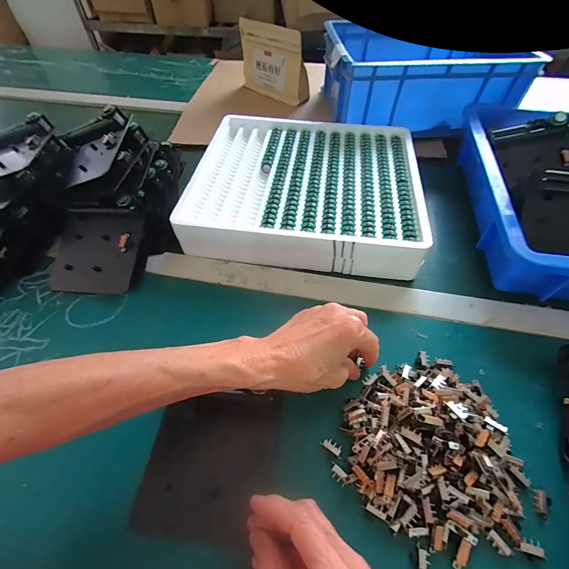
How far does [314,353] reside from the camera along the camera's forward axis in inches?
9.46

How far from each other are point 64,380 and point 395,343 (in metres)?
0.30

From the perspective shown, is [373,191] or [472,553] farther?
[373,191]

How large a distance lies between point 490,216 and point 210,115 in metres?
0.62

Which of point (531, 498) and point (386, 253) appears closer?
point (531, 498)

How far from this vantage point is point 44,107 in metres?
0.81

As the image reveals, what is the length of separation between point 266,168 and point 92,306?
0.31 meters

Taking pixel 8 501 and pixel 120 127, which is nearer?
pixel 8 501

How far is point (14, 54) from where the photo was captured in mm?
949

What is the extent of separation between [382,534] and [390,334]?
0.597 ft

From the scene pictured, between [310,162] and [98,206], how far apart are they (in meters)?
0.31

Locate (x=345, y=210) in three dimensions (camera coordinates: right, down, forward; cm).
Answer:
(8.0, -9.8, 39.7)

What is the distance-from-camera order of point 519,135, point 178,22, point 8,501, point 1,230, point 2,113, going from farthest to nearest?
point 178,22 → point 2,113 → point 519,135 → point 1,230 → point 8,501

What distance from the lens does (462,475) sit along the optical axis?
237 mm

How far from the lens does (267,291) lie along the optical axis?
0.38 meters

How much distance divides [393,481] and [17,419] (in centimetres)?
26.0

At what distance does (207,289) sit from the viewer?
0.38 m

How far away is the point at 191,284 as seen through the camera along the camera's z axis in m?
0.38

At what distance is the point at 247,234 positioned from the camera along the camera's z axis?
0.37m

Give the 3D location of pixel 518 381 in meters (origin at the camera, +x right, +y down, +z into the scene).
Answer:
(0.237, 0.099, 0.304)

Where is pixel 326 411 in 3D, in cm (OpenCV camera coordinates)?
(4.0, 12.0, 28.4)

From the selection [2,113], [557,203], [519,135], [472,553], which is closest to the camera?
[472,553]

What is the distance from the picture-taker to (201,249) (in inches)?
15.95
